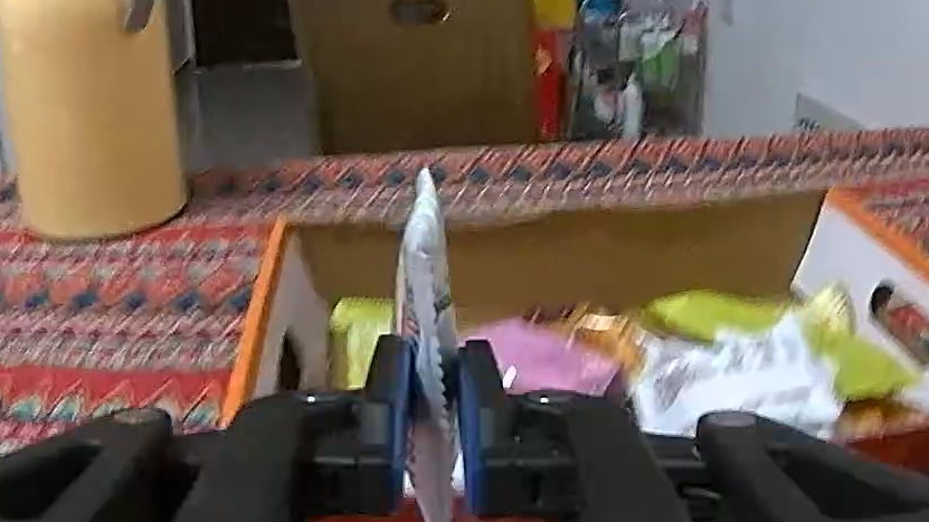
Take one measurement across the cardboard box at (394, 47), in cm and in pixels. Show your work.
Actual span ≈ 37.4 cm
Opposite edges: (298, 52), (533, 40)
Span in pixels = sqrt((533 - 298)^2 + (52 - 40)^2) = 235 px
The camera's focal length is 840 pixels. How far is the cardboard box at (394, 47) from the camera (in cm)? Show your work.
Distance from the camera = focal length * actual span / span in pixels = 840 * 37.4 / 235 = 133.7 cm
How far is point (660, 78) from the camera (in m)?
2.092
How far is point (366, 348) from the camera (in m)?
0.355
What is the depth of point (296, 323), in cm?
40.4
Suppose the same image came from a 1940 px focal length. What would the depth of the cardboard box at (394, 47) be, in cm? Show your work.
Distance from the camera = focal length * actual span / span in pixels = 1940 * 37.4 / 235 = 308.7 cm
